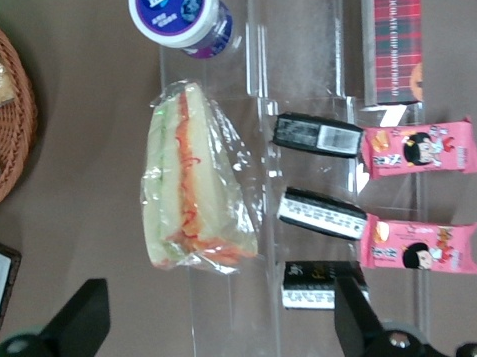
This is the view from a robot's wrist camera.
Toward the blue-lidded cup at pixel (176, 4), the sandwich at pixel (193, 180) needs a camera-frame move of 1 centimeter to the left, 11 centimeters up and 1 centimeter back.
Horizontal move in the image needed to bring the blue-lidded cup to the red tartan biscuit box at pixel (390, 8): right.
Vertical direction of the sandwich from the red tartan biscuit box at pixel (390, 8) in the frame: down
